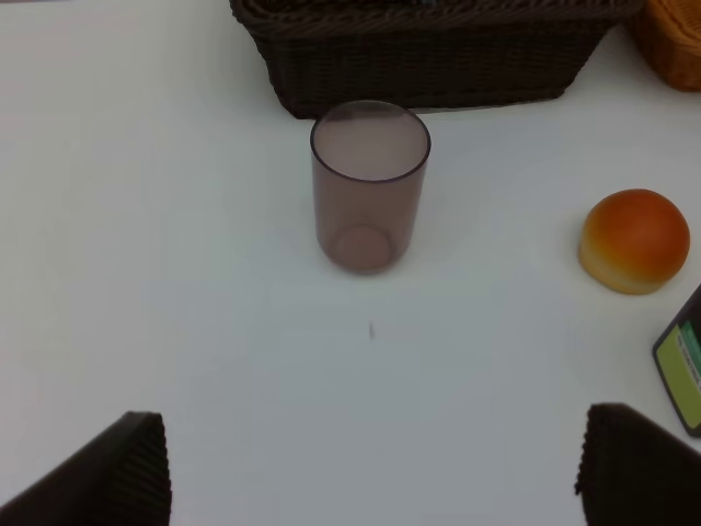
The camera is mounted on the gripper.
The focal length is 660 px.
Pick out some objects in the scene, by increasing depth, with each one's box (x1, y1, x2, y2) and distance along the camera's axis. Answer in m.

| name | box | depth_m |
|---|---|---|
| translucent brown cup | [311, 101, 430, 273] | 0.401 |
| orange bread bun | [578, 190, 690, 294] | 0.405 |
| dark brown wicker basket | [231, 0, 644, 118] | 0.462 |

